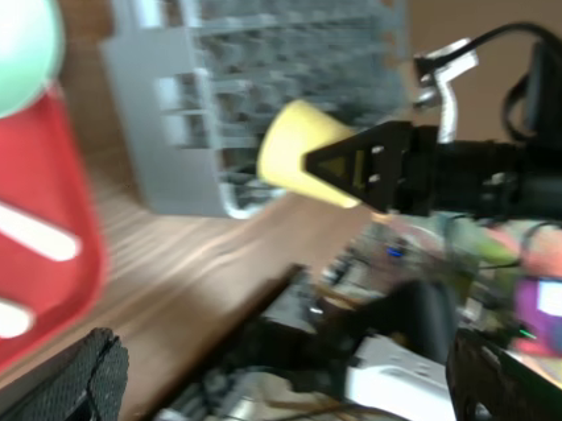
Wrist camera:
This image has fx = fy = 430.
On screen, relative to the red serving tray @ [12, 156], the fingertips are lower.
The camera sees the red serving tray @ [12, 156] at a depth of 0.306 m.
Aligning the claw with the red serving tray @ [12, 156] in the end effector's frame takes 0.198 m left and 0.035 m down.
